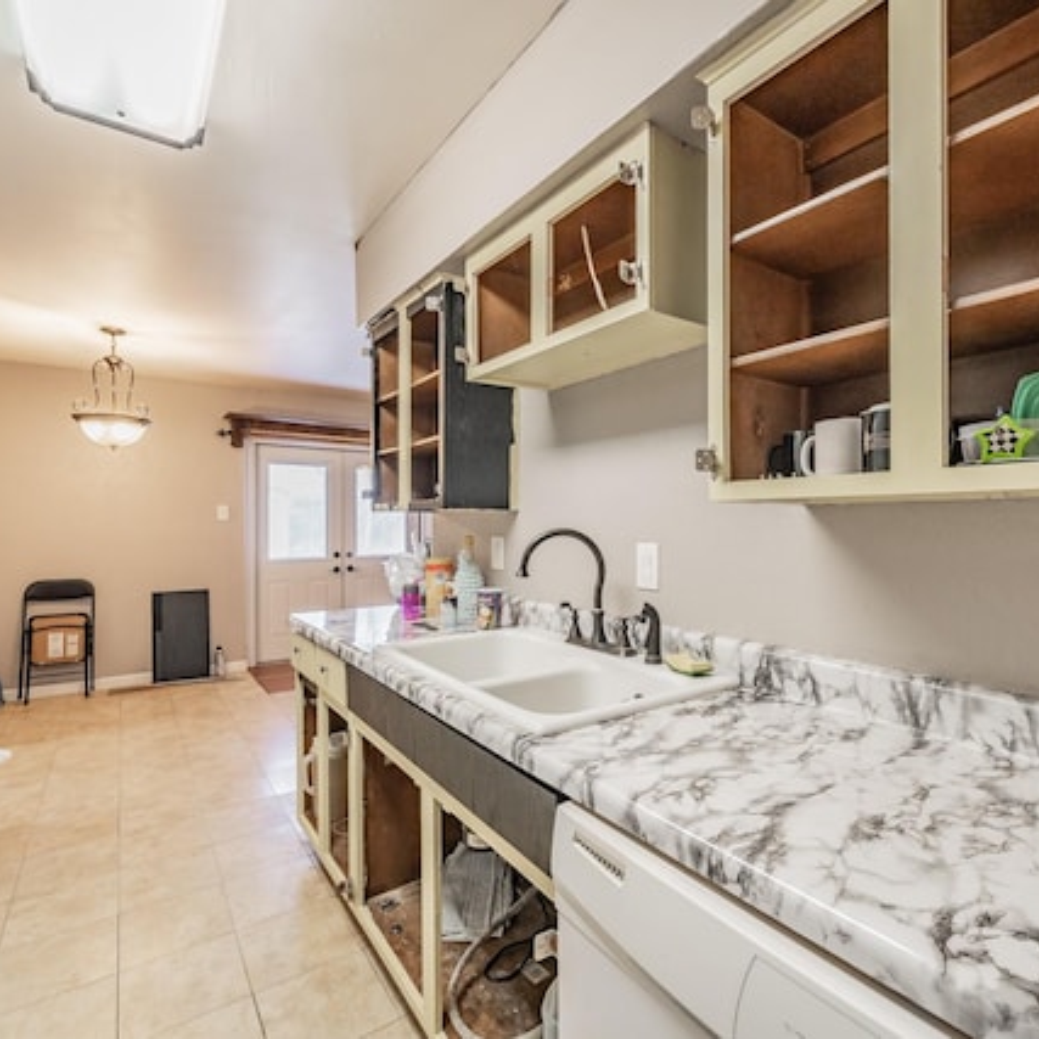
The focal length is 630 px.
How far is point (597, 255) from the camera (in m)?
1.619
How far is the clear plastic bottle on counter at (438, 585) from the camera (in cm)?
233.8
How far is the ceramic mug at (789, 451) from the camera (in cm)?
114.6
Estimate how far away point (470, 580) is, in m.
2.221
